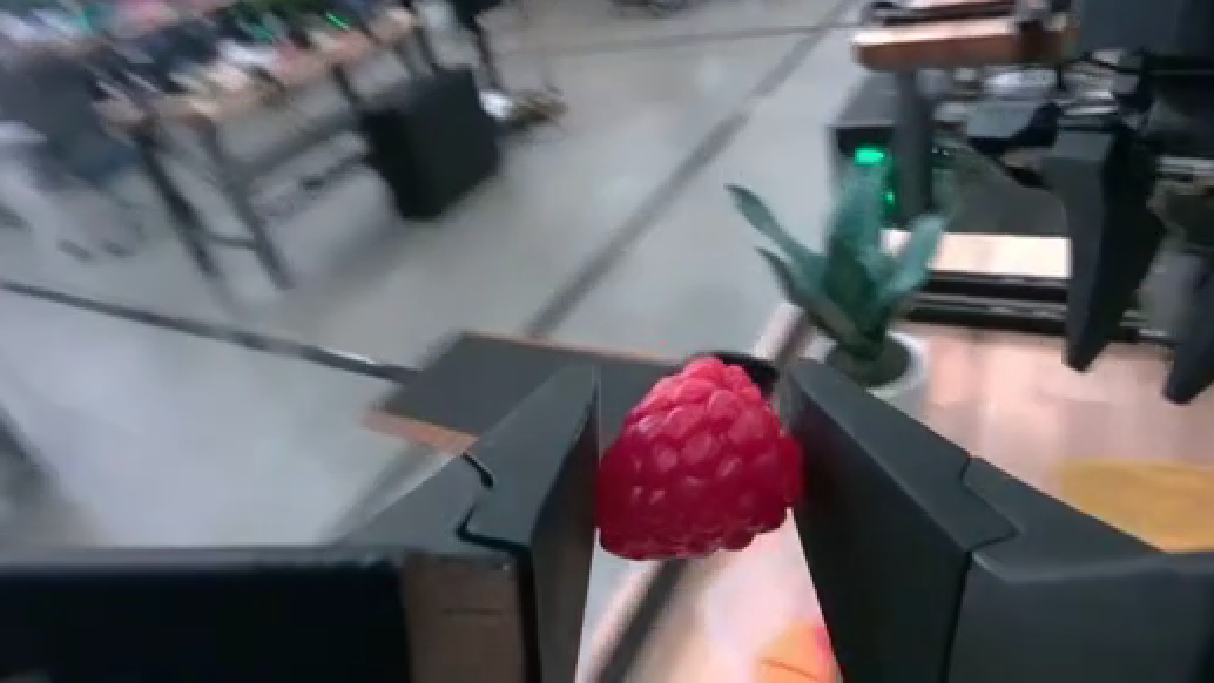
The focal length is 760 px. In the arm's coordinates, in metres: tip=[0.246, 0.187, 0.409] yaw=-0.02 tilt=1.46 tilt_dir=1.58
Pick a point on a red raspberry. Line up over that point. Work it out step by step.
Red raspberry: at (696, 458)
Going straight down, the gripper lands at: (704, 400)
Gap right in the picture ≈ -0.002 m
Gap up in the picture ≈ -0.018 m
Picture right, in the arm's axes = (cos(yaw), sin(yaw)) = (cos(-0.02), sin(-0.02)) = (1.000, -0.020)
Picture up, in the arm's axes = (-sin(yaw), cos(yaw)) = (0.020, 1.000)
Move = gap right · picture right + gap up · picture up = -0.002 · (1.000, -0.020) + (-0.018) · (0.020, 1.000) = (-0.002, -0.018) m
New position = tip + move = (0.246, 0.187) + (-0.002, -0.018) = (0.244, 0.169) m
Distance to move = √((-0.002)² + (-0.018)²) = 0.018 m
Lined up to begin with (within 0.02 m)? 0.018 < 0.02, so yes
